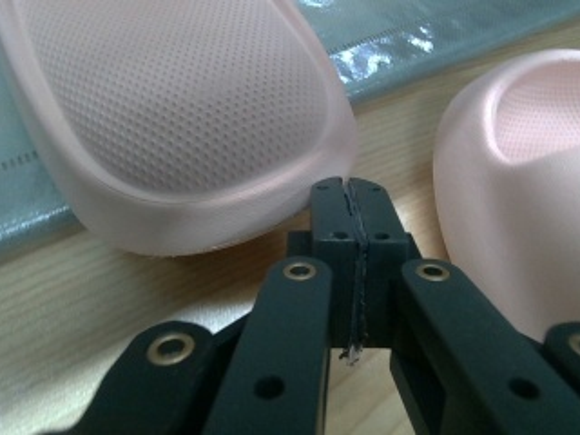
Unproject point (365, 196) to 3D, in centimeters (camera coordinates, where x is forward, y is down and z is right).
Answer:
(9.8, -0.5, 1.9)

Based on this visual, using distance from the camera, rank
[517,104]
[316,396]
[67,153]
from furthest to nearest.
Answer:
1. [517,104]
2. [67,153]
3. [316,396]

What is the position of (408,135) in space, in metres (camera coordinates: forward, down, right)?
(0.153, -0.033, 0.047)

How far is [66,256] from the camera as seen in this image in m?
0.12

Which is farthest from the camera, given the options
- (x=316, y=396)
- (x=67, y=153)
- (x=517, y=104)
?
(x=517, y=104)

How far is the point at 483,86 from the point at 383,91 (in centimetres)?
4.6

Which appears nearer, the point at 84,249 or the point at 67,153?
the point at 67,153

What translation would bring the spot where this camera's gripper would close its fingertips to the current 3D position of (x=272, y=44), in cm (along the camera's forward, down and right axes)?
(0.7, -4.6, -1.8)

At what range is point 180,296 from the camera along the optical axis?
0.396 ft

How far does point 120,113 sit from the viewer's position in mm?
100

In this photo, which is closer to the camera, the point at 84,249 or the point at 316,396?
the point at 316,396

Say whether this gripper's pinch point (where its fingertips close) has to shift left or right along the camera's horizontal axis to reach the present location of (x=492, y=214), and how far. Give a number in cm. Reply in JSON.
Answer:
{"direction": "right", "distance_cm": 4.4}

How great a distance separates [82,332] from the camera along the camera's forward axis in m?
0.12

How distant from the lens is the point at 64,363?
111 millimetres

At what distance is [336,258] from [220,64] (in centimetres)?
6.4

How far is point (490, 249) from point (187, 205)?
83 mm

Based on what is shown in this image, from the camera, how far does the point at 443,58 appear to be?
6.67 inches

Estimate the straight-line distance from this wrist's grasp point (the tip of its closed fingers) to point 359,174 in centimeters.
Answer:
4.1

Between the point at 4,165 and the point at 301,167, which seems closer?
the point at 301,167

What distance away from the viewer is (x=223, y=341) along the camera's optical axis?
0.210 feet

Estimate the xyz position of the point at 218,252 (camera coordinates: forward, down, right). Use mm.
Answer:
(128, 11, -23)

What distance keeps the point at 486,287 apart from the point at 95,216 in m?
0.11

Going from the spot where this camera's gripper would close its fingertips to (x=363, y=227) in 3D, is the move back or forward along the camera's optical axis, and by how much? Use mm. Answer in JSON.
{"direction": "back", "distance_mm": 22}

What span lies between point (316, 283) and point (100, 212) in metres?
0.06

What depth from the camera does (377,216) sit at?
3.49 inches

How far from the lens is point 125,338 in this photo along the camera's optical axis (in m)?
0.12

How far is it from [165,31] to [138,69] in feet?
0.05
